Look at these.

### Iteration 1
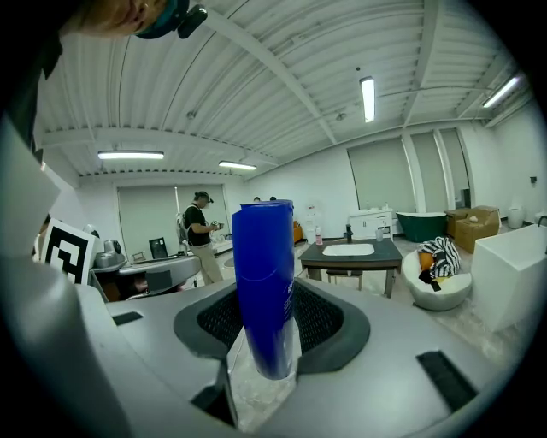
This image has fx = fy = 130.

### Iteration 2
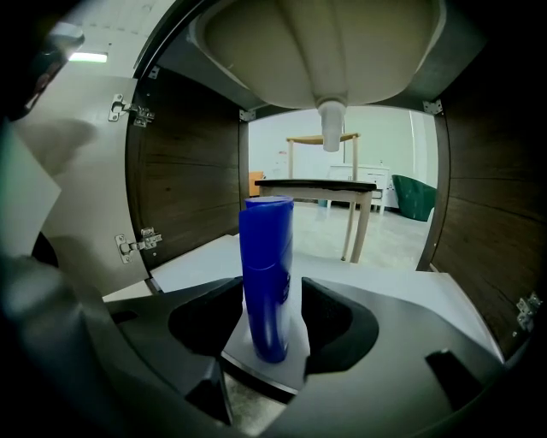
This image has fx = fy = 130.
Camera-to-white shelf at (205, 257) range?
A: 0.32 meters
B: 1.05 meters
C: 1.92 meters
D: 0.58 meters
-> A
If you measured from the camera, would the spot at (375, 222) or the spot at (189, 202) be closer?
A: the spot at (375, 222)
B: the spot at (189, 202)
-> B
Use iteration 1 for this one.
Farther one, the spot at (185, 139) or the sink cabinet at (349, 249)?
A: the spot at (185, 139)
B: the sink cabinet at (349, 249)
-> A
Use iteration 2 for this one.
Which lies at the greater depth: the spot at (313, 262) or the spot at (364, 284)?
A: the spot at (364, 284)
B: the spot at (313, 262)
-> B
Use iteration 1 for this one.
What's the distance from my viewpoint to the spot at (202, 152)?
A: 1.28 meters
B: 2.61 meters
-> B
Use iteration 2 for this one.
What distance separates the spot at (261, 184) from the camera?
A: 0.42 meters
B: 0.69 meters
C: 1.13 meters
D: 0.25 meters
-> A
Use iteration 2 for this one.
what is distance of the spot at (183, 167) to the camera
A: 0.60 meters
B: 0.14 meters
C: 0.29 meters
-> C
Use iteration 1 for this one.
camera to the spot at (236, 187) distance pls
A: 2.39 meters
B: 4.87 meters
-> B
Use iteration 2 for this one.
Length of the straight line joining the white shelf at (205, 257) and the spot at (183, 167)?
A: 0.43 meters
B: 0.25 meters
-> B
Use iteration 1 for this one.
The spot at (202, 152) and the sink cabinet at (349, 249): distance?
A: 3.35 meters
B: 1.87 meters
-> A
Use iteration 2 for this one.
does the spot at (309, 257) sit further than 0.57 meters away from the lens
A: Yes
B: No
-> B
